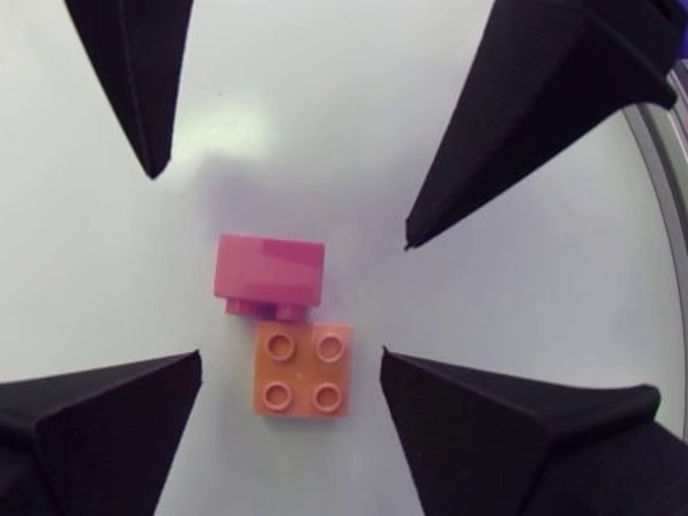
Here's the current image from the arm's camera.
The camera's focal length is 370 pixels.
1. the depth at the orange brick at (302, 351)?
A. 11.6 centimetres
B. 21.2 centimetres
A.
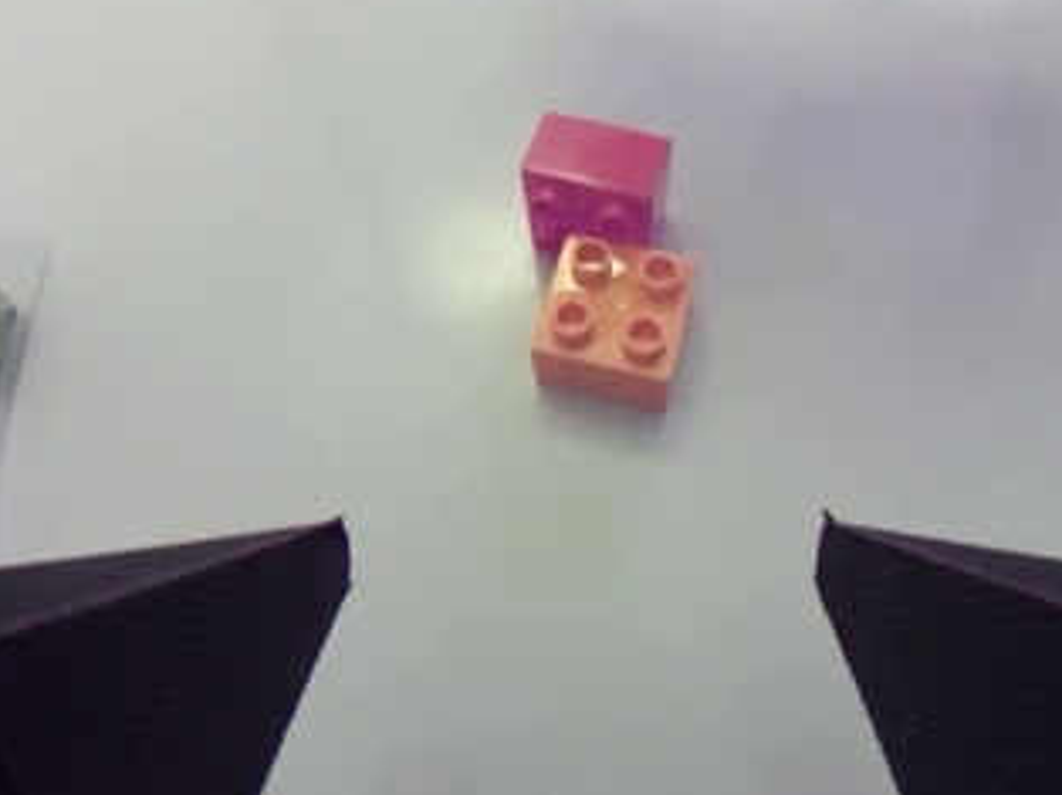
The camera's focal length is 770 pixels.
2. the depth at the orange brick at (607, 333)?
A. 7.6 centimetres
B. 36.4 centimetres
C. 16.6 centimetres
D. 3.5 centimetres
C.
